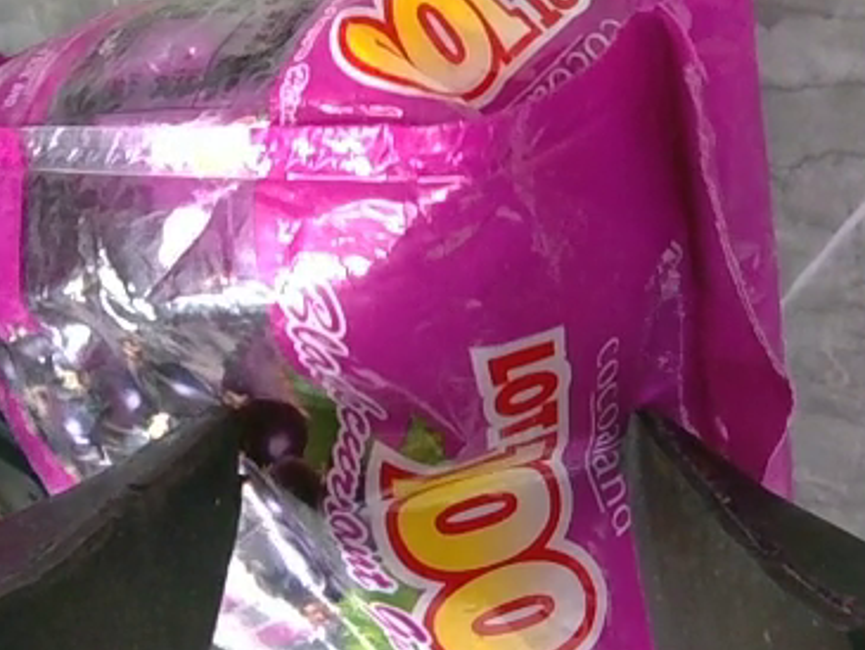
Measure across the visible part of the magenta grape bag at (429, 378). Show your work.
Actual size ≈ 13.4 cm
Endpoints: (10, 420), (781, 343)
Size in the image = √((781 − 10)² + (420 − 343)²) = 775 px
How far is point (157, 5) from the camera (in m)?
0.159
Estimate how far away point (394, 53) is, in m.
0.113
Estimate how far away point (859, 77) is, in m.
0.133
